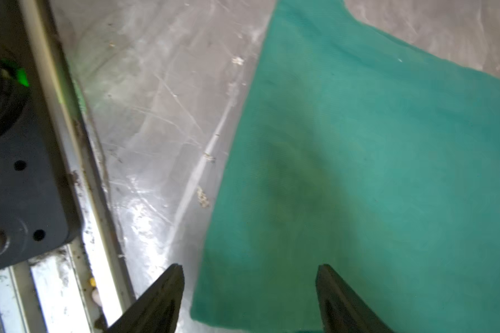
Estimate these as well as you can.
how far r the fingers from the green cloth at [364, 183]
12.0 centimetres.

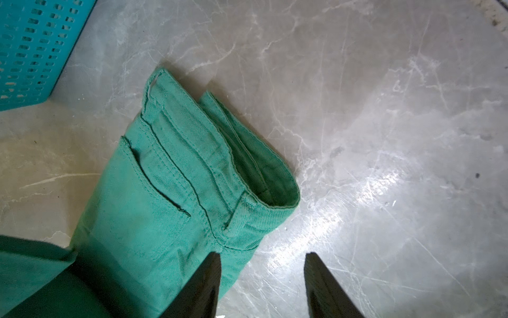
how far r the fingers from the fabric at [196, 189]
11.4 centimetres.

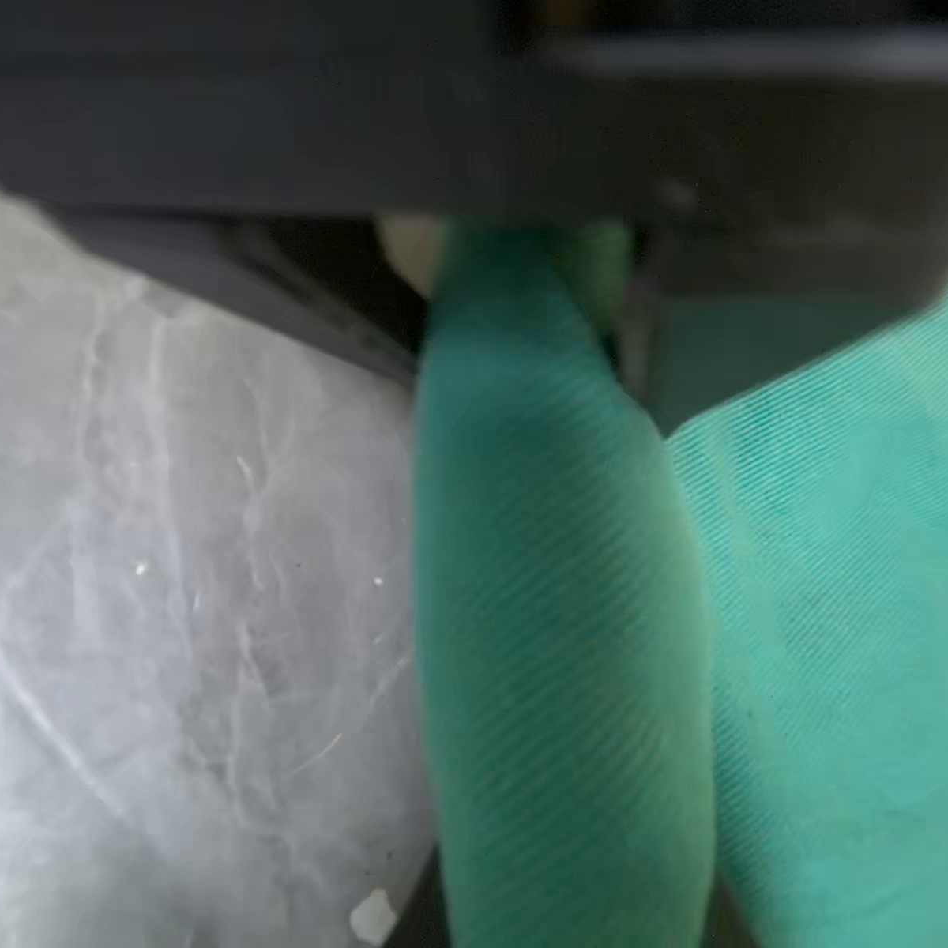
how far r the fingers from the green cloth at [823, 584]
8.6 centimetres.

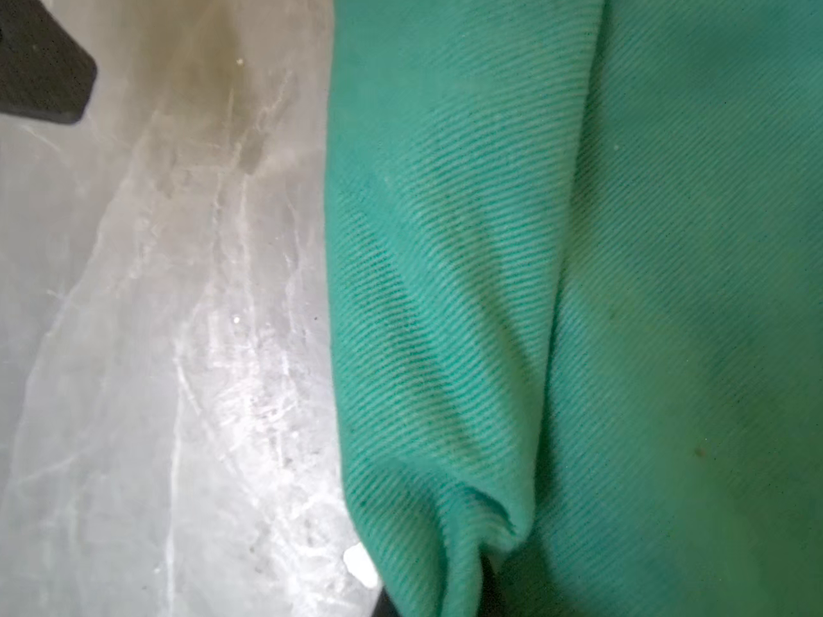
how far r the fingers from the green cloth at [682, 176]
10.0 centimetres.

